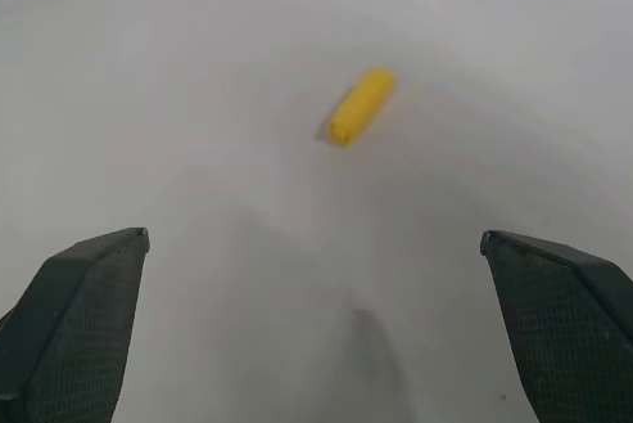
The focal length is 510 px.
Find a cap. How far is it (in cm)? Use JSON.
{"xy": [360, 107], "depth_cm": 17.4}
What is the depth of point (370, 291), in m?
0.136
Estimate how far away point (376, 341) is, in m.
0.128
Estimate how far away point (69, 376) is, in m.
0.065
